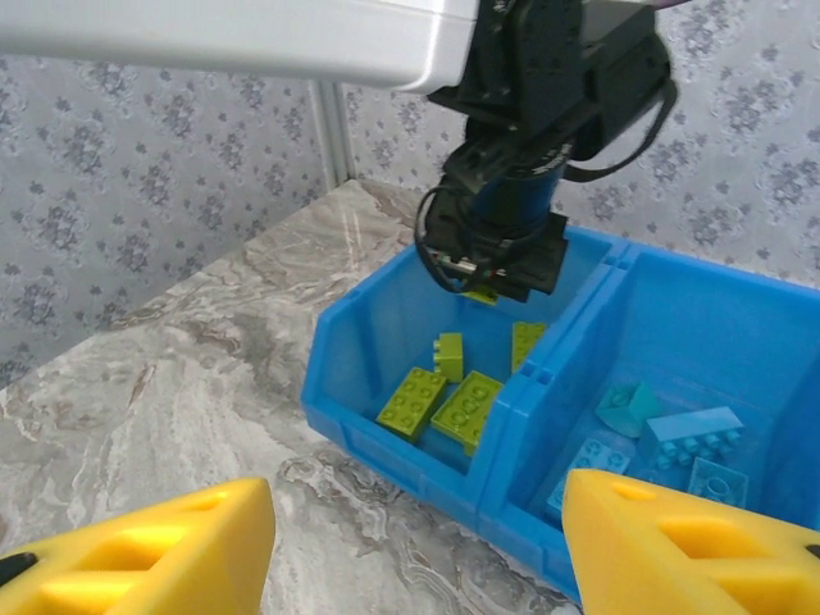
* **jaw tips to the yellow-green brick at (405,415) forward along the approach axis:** 24.5cm
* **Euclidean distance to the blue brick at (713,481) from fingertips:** 31.7cm
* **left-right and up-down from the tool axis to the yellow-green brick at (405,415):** left by 0.5cm / down by 16.8cm
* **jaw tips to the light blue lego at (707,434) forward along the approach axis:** 20.4cm
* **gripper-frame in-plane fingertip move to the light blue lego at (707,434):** right by 20.5cm / down by 15.5cm
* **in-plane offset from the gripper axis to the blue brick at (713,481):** right by 19.9cm / down by 17.1cm
